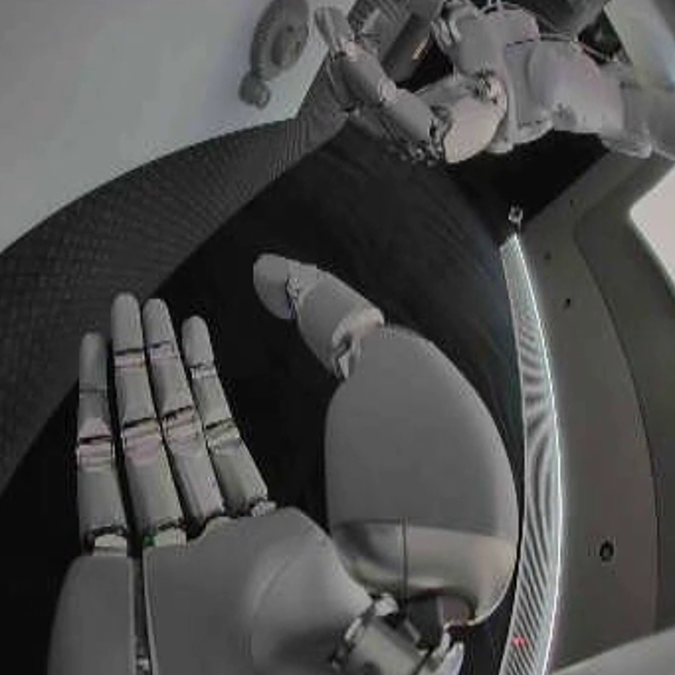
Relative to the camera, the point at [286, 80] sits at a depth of 22.2 cm.
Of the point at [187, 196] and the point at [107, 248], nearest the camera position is the point at [107, 248].
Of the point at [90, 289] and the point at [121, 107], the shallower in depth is the point at [121, 107].
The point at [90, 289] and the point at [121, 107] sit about 11.1 cm from each other.
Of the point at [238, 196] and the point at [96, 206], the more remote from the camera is the point at [238, 196].
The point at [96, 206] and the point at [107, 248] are 3.8 cm apart.
